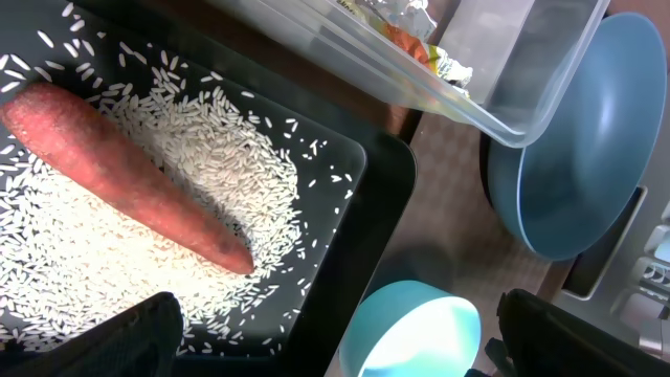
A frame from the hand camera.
Q1. What's the lateral misalignment of the carrot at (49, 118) relative to the jaws? Give it in centimeters. Digits only. Count right as positive.
A1. -10.6

Q2. What forward advance puts the fingertips level with the carrot? Give it in centimeters. Digits only.
A2. 5.3

